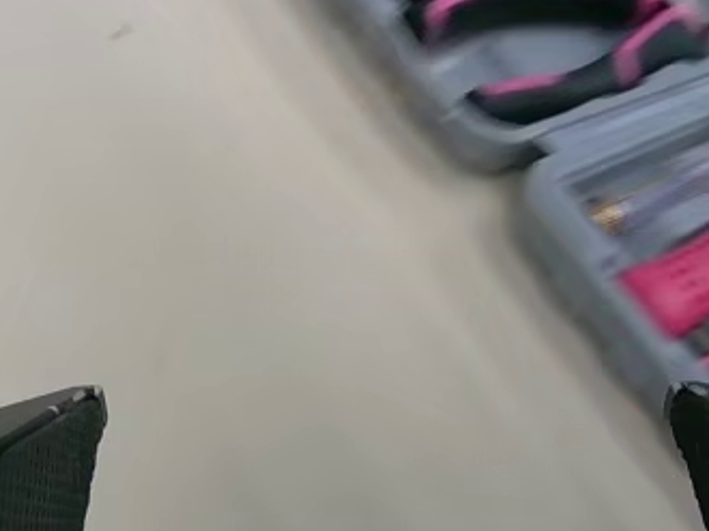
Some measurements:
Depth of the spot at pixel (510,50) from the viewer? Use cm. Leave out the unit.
27.6
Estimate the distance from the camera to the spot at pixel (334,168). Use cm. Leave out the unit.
24.5
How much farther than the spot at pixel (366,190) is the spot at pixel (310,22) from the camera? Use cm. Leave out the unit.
3.7
